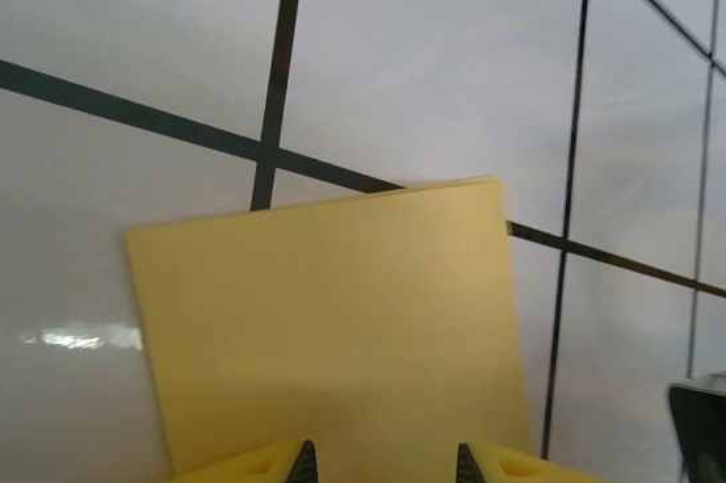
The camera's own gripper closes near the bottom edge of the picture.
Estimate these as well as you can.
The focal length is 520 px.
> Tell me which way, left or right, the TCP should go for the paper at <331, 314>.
left
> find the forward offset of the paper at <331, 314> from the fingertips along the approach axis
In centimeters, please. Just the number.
2.4
